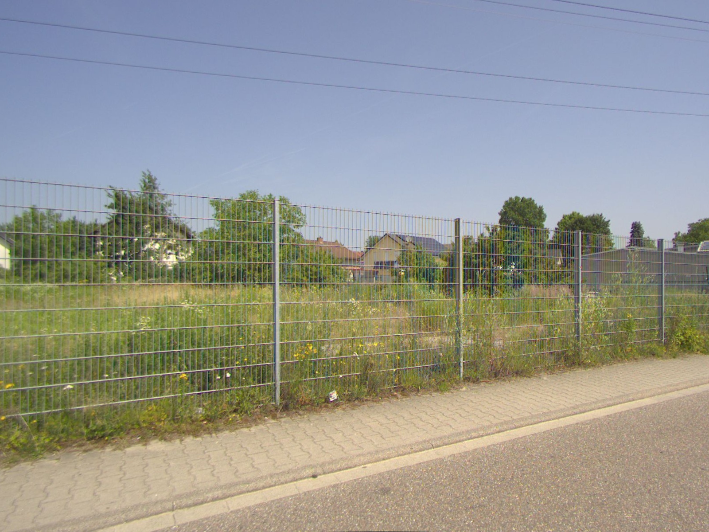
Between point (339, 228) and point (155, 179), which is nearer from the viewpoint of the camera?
point (339, 228)

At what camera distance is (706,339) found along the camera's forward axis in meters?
8.14

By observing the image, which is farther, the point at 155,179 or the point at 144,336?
the point at 155,179

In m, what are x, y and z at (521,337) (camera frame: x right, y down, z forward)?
(3.02, 1.23, 7.66)

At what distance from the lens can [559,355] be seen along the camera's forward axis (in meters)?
6.69

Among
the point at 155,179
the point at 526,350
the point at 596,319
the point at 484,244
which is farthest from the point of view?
the point at 155,179

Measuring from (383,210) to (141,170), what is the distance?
4374 centimetres

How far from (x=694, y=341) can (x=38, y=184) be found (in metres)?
10.3

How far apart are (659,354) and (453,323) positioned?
457 centimetres

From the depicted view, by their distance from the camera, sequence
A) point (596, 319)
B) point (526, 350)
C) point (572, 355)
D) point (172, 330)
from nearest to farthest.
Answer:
point (172, 330) < point (526, 350) < point (572, 355) < point (596, 319)

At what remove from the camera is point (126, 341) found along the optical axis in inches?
203

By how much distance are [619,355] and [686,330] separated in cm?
218

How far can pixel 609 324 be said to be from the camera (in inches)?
315

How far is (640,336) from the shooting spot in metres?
7.82

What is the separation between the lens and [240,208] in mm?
29009

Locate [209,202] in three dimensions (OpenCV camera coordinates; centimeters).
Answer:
(-990, -423, 3089)

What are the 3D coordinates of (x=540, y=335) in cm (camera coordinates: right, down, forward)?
(335, 120, 762)

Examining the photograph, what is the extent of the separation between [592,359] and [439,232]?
11.3 ft

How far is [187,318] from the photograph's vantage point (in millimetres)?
5538

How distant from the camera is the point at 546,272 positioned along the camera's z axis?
1619 cm

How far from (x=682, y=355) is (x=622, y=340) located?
3.77 feet

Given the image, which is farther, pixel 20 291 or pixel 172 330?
pixel 20 291

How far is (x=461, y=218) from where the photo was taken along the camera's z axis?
5882mm
